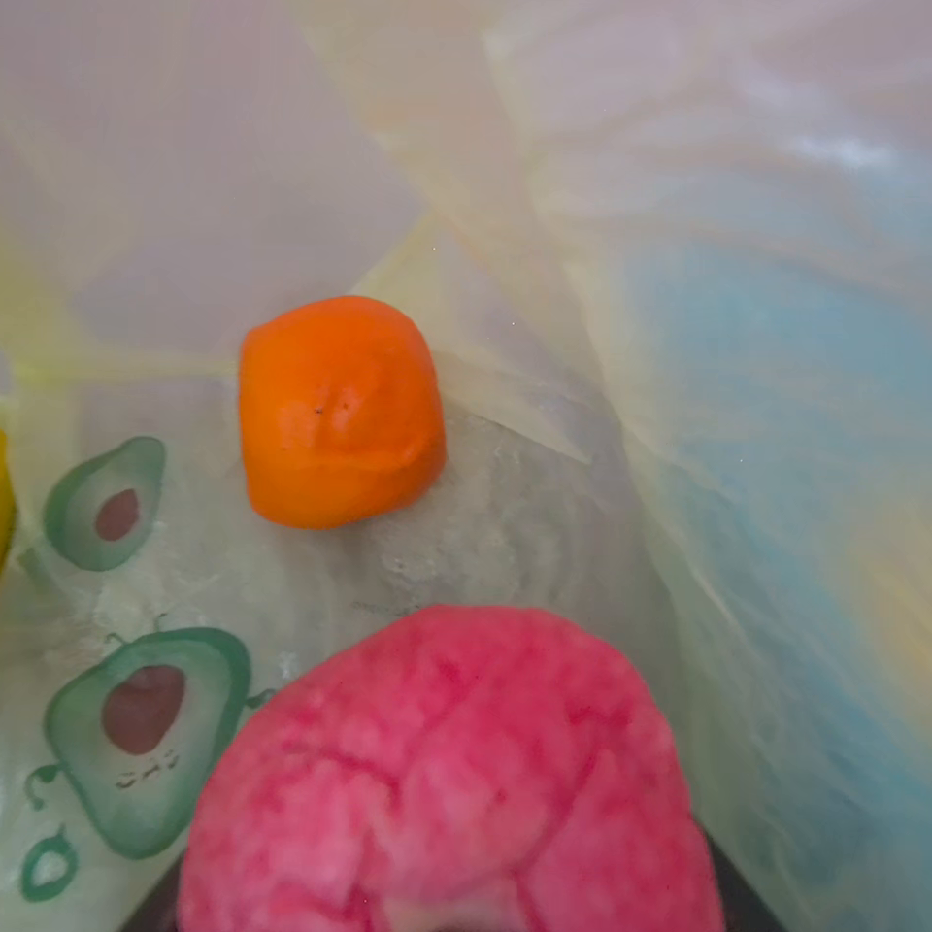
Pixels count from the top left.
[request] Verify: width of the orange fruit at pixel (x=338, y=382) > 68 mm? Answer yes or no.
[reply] no
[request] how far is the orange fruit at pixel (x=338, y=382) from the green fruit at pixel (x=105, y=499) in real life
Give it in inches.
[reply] 3.6 in
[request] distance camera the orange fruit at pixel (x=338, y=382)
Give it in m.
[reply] 0.170 m
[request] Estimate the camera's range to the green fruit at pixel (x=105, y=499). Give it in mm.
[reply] 206 mm
